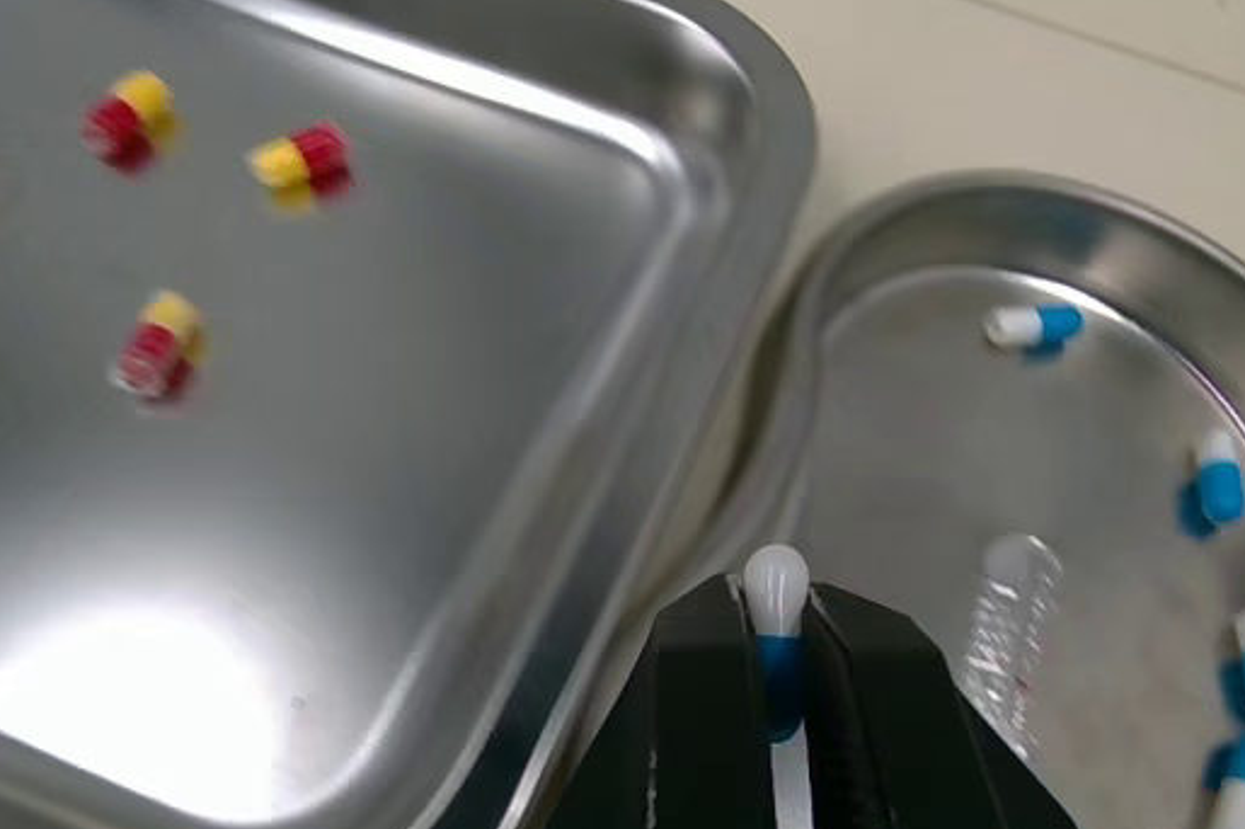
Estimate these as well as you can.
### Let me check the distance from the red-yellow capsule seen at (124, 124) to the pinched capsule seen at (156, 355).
0.061 meters

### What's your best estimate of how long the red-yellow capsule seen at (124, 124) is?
0.020 meters

